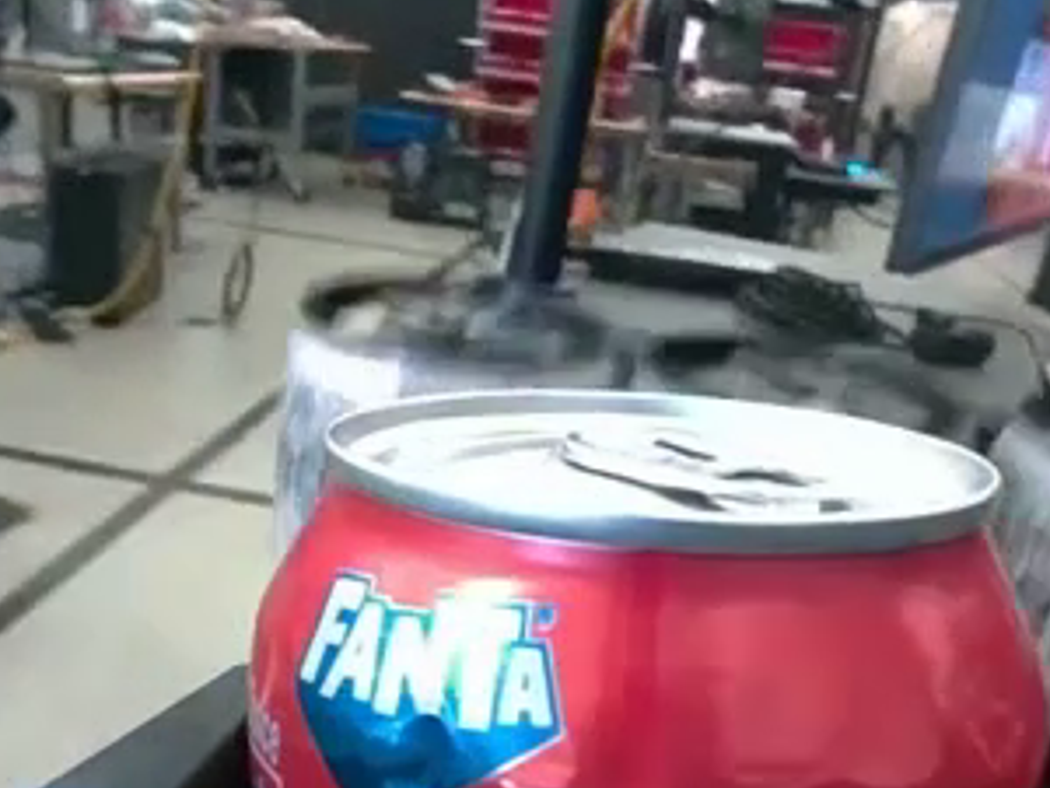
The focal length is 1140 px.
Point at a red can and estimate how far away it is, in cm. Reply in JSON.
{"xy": [645, 737], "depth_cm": 6.8}
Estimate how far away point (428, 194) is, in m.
6.016
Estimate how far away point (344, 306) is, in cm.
19.0
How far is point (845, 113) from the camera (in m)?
4.090
